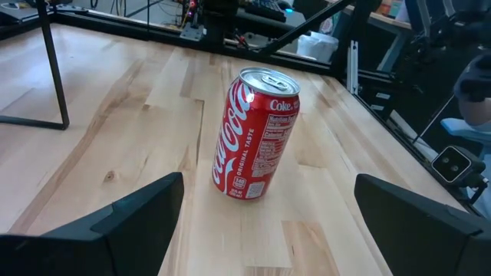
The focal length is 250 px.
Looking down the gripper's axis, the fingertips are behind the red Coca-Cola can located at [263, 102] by 0.101m.
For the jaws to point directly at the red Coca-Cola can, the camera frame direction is up.
